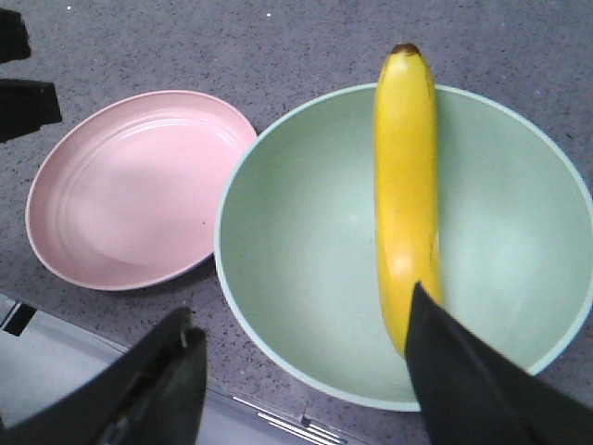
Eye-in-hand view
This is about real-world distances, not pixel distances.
Please compute the straight-line distance between the point at (301, 221) and the point at (69, 65). 35.6 cm
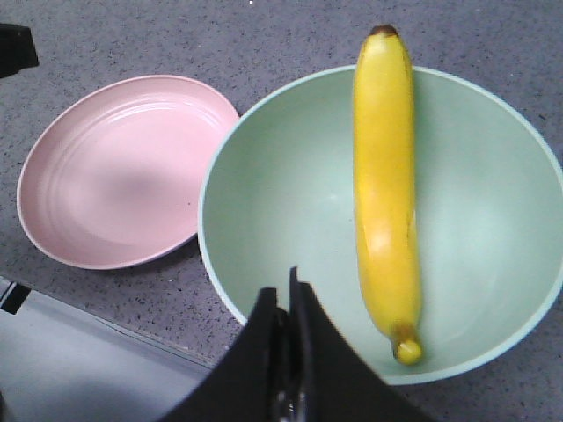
Please compute the straight-line distance between the point at (344, 379) and the point at (252, 250). 21.5 cm
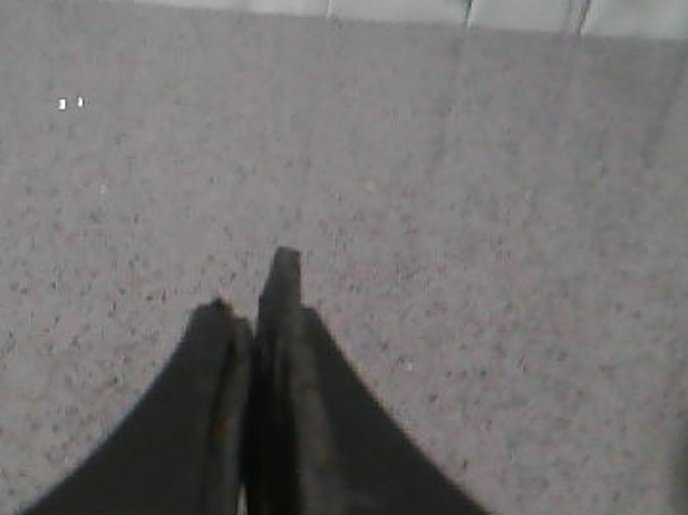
Please compute the straight-line distance between the point at (407, 173) and the point at (43, 318). 23.8 cm
